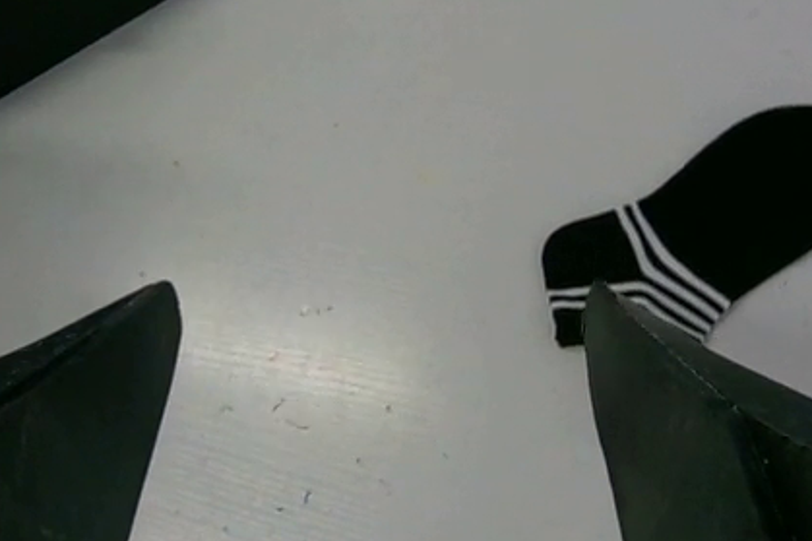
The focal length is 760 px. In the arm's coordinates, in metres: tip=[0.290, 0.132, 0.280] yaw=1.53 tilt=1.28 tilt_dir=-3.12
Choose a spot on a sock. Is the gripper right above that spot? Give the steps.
Sock: at (770, 187)
Spot straight below the gripper: (500, 445)
Error right in the picture ≈ 0.152 m
Error up in the picture ≈ 0.132 m
Picture right, in the arm's axes = (cos(yaw), sin(yaw)) = (cos(1.53), sin(1.53)) = (0.041, 0.999)
Picture up, in the arm's axes = (-sin(yaw), cos(yaw)) = (-0.999, 0.041)
Move = error right * picture right + error up * picture up = 0.152 * (0.041, 0.999) + 0.132 * (-0.999, 0.041) = (-0.126, 0.157) m
Target = tip + move = (0.290, 0.132) + (-0.126, 0.157) = (0.164, 0.289) m
Distance to move = sqrt((-0.126)^2 + 0.157^2) = 0.201 m
Lined up (within 0.02 m)? 0.201 >= 0.02, so no
